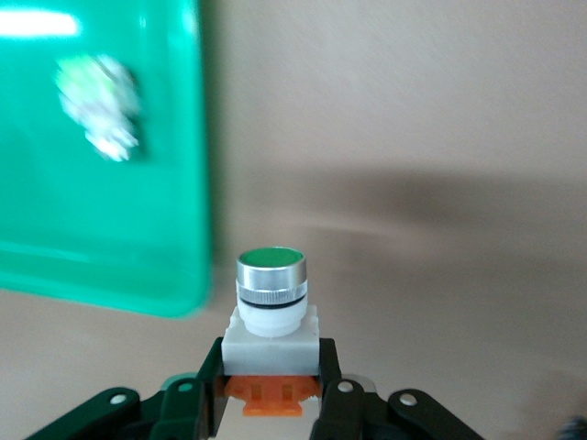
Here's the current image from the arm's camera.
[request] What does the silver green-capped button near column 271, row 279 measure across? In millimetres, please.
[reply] 27 millimetres.
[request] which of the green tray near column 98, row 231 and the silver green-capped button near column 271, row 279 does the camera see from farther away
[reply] The green tray.
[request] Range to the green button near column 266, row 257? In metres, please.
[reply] 0.144 metres.
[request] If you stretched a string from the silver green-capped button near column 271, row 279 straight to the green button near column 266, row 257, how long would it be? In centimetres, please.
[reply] 1.4 centimetres.
